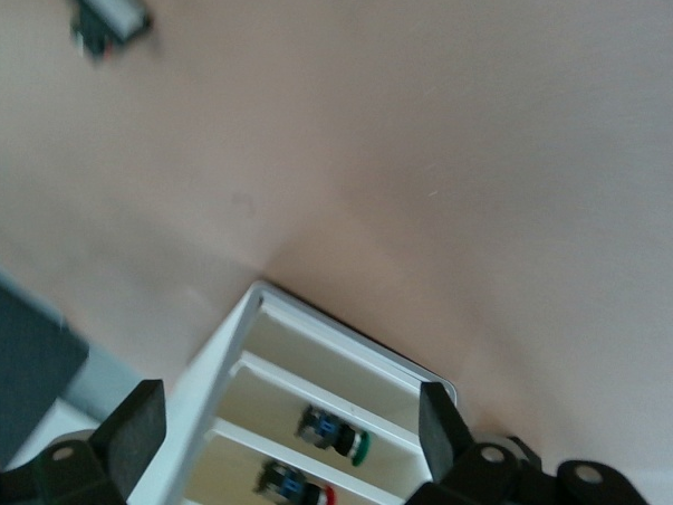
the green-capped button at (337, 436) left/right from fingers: 3.0 cm to the right
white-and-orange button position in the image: no white-and-orange button in this image
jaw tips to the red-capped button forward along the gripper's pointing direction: 24.6 cm
